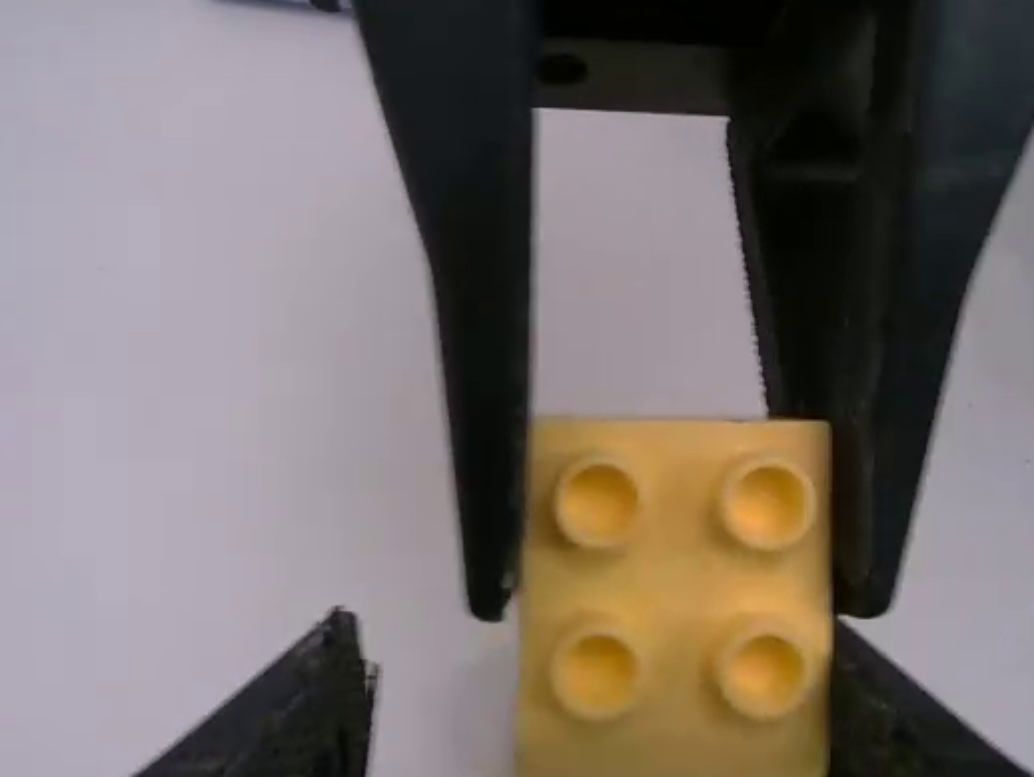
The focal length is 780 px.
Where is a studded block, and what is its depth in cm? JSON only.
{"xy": [673, 626], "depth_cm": 7.7}
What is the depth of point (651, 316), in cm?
34.9
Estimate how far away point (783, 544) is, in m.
0.075
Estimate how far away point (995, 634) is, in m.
0.289
